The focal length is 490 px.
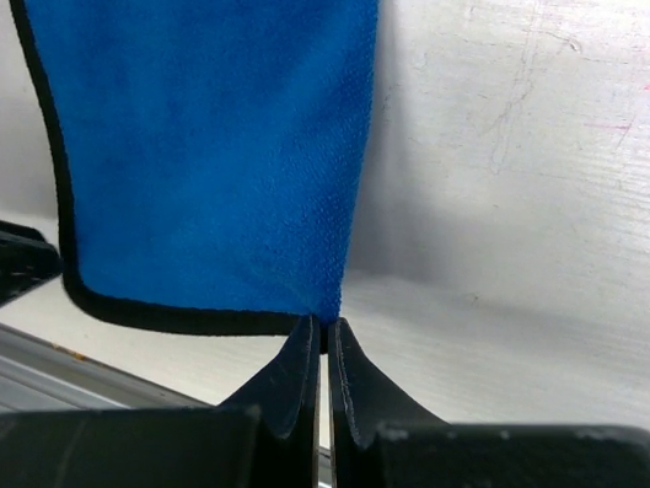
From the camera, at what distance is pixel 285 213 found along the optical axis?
16.7 centimetres

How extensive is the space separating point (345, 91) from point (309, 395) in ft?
0.33

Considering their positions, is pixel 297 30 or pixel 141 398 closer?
pixel 297 30

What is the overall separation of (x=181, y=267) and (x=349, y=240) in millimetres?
77

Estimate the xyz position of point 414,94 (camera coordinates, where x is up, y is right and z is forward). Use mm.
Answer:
(46, 28, 151)

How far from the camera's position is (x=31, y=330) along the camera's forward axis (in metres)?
0.28

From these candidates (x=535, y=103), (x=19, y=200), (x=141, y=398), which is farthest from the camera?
(x=141, y=398)

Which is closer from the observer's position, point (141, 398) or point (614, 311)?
point (614, 311)

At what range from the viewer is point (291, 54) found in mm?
157

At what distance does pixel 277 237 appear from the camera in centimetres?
17.0

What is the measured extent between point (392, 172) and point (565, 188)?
0.05 meters

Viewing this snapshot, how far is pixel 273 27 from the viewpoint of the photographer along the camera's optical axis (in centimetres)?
15.7

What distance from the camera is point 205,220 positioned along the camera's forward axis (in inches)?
7.36

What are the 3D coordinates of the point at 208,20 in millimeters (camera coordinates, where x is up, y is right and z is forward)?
(74, -39, 164)

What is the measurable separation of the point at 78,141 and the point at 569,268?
0.20 meters

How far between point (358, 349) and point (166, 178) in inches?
4.60

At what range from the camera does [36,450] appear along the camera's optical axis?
0.03 m

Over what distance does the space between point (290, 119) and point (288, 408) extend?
0.355 feet

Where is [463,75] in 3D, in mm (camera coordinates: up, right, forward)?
(49, 41, 144)

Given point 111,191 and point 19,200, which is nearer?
point 111,191

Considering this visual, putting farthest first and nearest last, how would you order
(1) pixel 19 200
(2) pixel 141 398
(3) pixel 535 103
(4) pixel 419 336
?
(2) pixel 141 398 > (1) pixel 19 200 > (4) pixel 419 336 > (3) pixel 535 103

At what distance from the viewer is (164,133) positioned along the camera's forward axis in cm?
18.6

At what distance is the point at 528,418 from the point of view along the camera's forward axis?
17.4 cm
